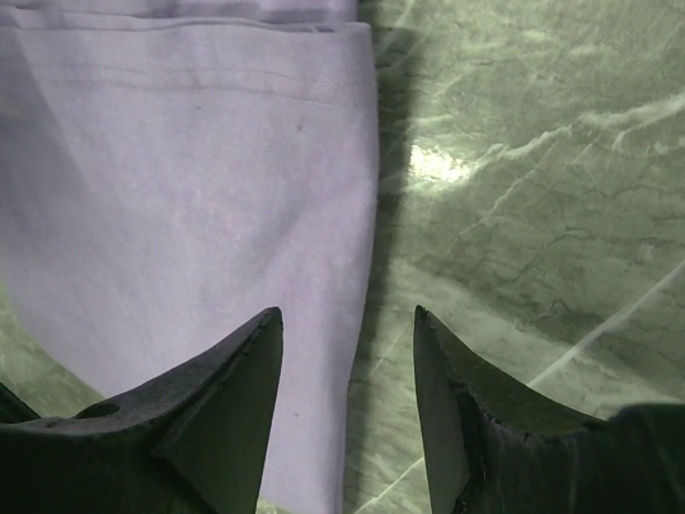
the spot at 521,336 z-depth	15.5 cm
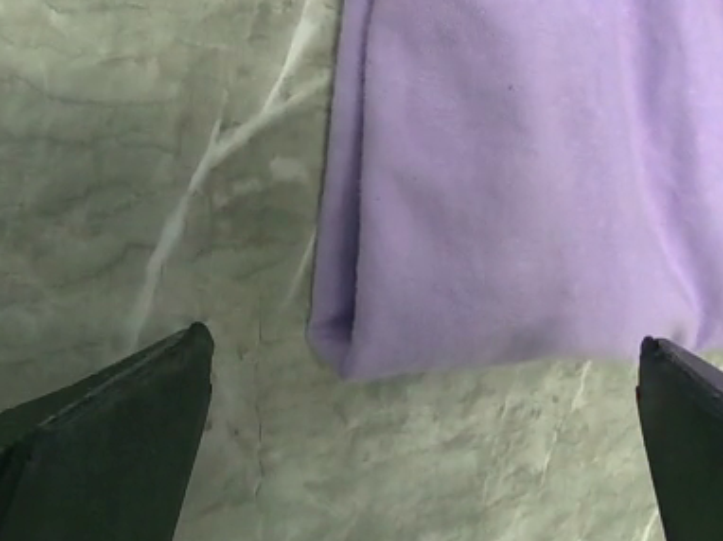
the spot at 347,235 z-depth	17.2 cm
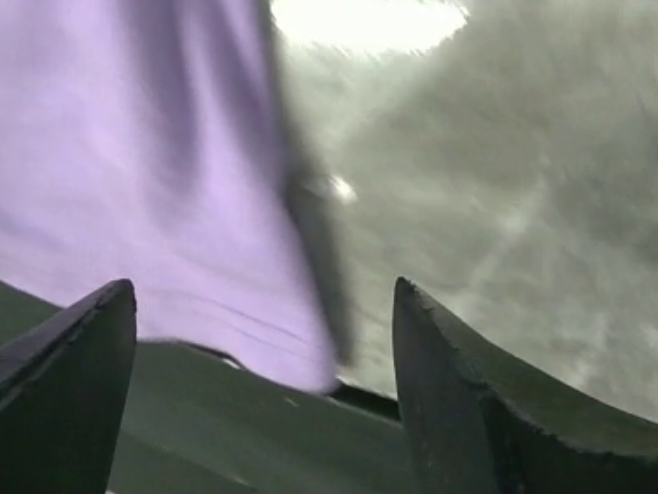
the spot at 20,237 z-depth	28.8 cm
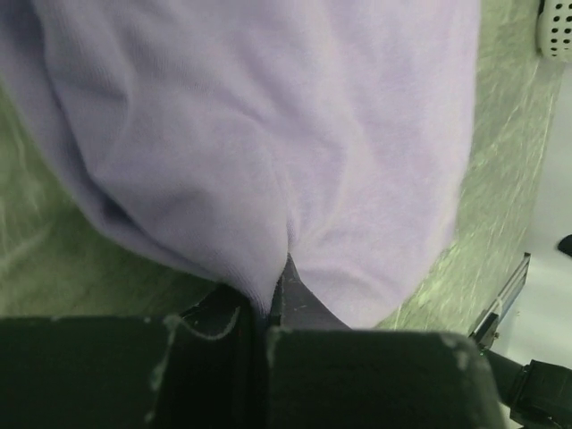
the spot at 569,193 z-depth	59.8 cm
